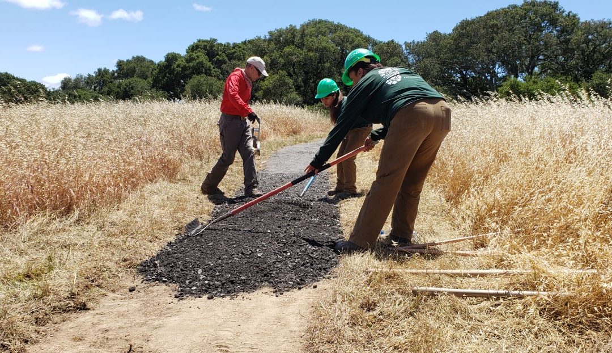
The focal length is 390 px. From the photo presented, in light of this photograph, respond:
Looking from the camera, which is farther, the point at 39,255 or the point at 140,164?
the point at 140,164

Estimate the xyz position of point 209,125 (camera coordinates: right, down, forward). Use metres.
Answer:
(-2.47, -1.30, 10.01)

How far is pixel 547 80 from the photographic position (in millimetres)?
21312

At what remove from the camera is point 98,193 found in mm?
4660

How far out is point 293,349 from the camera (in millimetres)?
2424

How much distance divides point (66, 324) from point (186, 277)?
94 centimetres

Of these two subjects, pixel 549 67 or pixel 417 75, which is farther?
pixel 549 67

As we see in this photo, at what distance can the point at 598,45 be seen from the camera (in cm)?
3391

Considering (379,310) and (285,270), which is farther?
(285,270)

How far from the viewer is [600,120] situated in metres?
5.48

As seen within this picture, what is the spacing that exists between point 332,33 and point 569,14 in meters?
25.5

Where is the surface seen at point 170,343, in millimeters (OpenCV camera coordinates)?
(-857, 1054, 2484)

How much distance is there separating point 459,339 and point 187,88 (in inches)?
1398

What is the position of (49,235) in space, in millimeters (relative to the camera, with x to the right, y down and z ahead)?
(-2436, 563, 3723)

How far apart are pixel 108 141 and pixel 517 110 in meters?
7.32

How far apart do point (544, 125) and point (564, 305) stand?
12.3 ft

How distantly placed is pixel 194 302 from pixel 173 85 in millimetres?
53848

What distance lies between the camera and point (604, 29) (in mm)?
33906

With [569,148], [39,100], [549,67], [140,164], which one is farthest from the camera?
[549,67]

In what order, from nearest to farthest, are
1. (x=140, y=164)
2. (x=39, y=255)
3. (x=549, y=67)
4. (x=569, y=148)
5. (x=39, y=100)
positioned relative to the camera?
(x=39, y=255)
(x=569, y=148)
(x=140, y=164)
(x=39, y=100)
(x=549, y=67)

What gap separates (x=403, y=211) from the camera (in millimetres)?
3859

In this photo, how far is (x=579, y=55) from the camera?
3434cm

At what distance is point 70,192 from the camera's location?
4355 mm
